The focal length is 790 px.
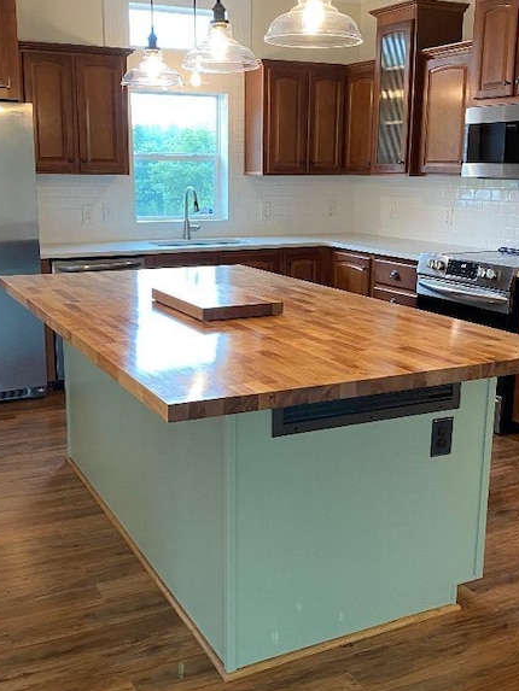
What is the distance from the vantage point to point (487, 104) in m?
4.52

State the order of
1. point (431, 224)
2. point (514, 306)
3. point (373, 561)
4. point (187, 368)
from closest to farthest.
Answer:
point (187, 368) → point (373, 561) → point (514, 306) → point (431, 224)

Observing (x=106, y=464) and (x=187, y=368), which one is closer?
(x=187, y=368)

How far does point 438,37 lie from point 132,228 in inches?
98.4

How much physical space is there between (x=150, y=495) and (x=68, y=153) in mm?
3140

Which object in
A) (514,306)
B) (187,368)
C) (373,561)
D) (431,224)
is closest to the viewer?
(187,368)

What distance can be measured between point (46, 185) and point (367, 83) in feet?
8.09

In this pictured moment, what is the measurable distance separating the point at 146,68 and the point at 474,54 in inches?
82.0

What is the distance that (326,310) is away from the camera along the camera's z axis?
2889 mm

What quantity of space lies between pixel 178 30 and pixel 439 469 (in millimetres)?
4499

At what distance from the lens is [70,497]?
11.5ft

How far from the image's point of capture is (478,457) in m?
2.50

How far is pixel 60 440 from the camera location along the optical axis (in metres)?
4.21

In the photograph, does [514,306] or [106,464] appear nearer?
[106,464]

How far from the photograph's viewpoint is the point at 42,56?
5.02 meters

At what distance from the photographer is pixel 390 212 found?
6226 millimetres

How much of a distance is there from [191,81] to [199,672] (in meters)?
3.95

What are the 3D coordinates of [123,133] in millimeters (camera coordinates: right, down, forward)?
(-919, -1438, 5361)

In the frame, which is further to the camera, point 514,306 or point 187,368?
point 514,306

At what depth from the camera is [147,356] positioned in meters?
2.14

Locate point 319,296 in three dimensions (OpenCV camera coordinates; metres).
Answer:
(0.24, -0.20, 3.22)

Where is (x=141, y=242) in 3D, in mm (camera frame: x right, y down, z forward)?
(-837, -730, 5631)

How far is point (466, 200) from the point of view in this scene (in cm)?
536
